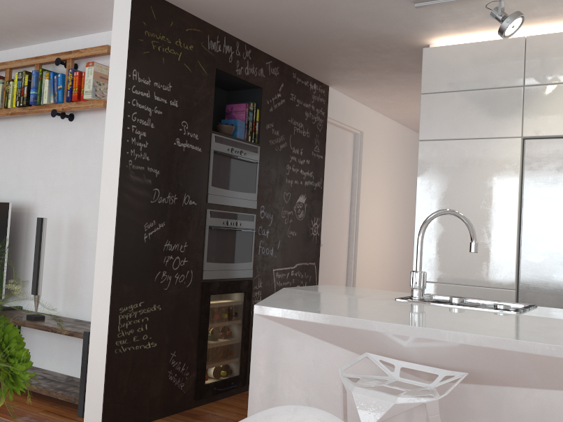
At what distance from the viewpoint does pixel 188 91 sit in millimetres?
3868

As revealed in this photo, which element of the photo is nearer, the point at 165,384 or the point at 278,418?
the point at 278,418

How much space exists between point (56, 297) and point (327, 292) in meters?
2.42

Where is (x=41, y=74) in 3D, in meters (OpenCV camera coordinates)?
(-1.72, -0.98, 4.36)

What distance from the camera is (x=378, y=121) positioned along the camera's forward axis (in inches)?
259

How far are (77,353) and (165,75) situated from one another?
2.00 meters

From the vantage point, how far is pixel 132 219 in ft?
11.4

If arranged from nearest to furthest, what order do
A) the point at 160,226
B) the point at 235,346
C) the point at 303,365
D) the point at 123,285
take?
the point at 303,365 → the point at 123,285 → the point at 160,226 → the point at 235,346

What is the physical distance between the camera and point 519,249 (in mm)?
3802

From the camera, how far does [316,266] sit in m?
5.43

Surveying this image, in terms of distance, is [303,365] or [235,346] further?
[235,346]

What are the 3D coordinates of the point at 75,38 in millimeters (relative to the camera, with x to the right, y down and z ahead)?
(-1504, -1259, 4459)

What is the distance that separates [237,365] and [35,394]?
4.51 ft

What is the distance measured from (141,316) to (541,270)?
7.70ft

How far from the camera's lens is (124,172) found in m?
3.41

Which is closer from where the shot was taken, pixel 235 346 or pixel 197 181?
pixel 197 181

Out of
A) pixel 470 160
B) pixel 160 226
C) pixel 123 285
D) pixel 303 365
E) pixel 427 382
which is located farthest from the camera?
pixel 470 160

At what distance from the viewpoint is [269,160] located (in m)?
4.72

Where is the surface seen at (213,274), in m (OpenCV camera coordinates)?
(-0.46, 0.43, 4.13)

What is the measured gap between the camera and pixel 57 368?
4.32m

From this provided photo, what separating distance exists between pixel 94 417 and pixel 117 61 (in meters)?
1.97

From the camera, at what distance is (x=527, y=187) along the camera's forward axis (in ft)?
12.3

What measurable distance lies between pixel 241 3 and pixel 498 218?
202 cm
